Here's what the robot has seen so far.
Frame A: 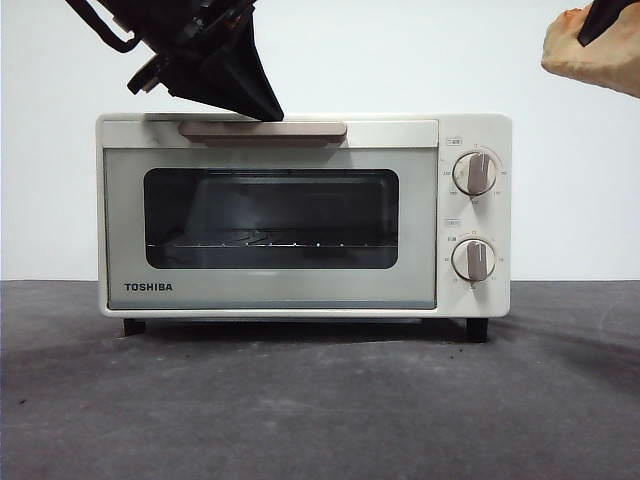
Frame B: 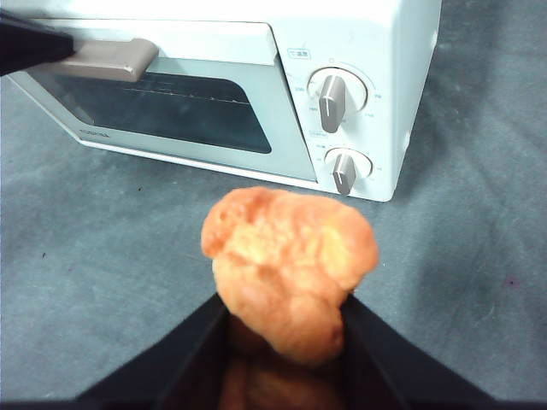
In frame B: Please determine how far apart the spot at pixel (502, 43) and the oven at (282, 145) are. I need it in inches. 11.4 inches.
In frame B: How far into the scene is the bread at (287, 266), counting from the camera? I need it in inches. 3.9 inches.
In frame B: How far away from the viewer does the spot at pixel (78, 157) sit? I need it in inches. 19.3 inches.
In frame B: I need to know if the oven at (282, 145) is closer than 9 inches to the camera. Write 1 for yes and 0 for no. 0
